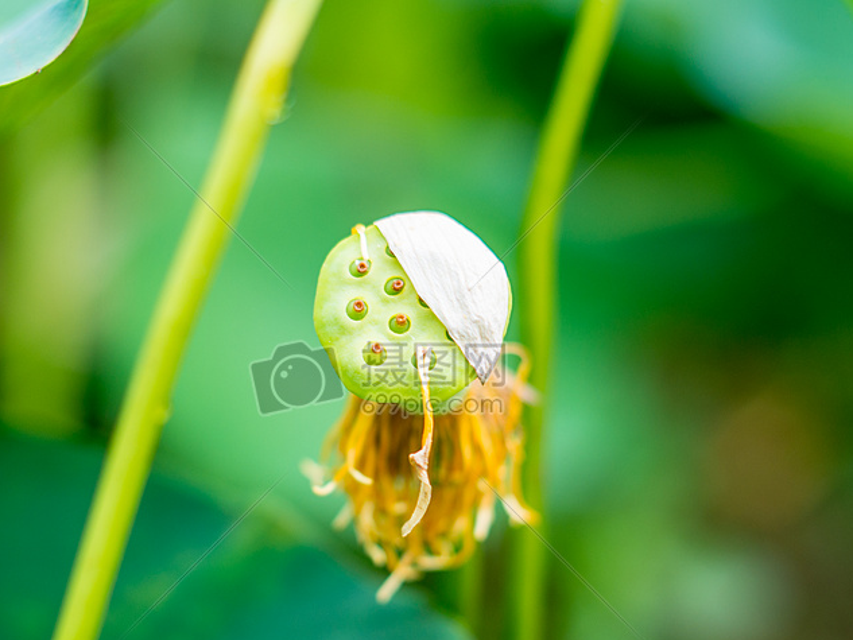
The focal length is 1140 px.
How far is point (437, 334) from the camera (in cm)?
22.8
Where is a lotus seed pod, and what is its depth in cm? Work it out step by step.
Position in the image: (411, 307)
Edge pixels: (321, 341), (506, 272)
Apparent size = sqrt((506 - 321)^2 + (341 - 272)^2) = 197 px
Real size ≈ 4.0 cm
Distance from the camera = focal length * real size / apparent size = 1140 * 4.0 / 197 = 23.1 cm
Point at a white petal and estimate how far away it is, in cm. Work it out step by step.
Position in the image: (454, 280)
Edge pixels: (408, 213), (499, 356)
Apparent size = sqrt((499 - 408)^2 + (356 - 213)^2) = 169 px
Real size ≈ 3.4 cm
Distance from the camera = focal length * real size / apparent size = 1140 * 3.4 / 169 = 22.9 cm
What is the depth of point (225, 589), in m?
0.35
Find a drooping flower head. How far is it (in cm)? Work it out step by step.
Position in the image: (419, 392)
Edge pixels: (411, 214), (427, 570)
Apparent size = sqrt((427 - 411)^2 + (570 - 214)^2) = 356 px
Real size ≈ 7.4 cm
Distance from the camera = focal length * real size / apparent size = 1140 * 7.4 / 356 = 23.7 cm
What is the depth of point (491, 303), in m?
0.23
